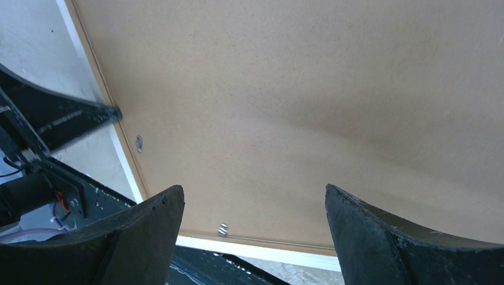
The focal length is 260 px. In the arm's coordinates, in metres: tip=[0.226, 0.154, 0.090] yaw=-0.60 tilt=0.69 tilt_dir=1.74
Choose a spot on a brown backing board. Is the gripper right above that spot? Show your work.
Brown backing board: pixel (286, 96)
Where the gripper would land: (299, 151)
Error right in the image ≈ -0.013 m
Error up in the image ≈ 0.044 m
Image right, in the arm's axes = (cos(yaw), sin(yaw)) = (cos(-0.60), sin(-0.60)) = (0.825, -0.565)
Image up, in the arm's axes = (-sin(yaw), cos(yaw)) = (0.565, 0.825)
Move = error right × image right + error up × image up = -0.013 × (0.825, -0.565) + 0.044 × (0.565, 0.825) = (0.014, 0.044) m
Target = tip + move = (0.226, 0.154) + (0.014, 0.044) = (0.240, 0.198) m
Length of the move = √(0.014² + 0.044²) = 0.046 m
Lined up (within 0.02 m)? 0.046 ≥ 0.02, so no
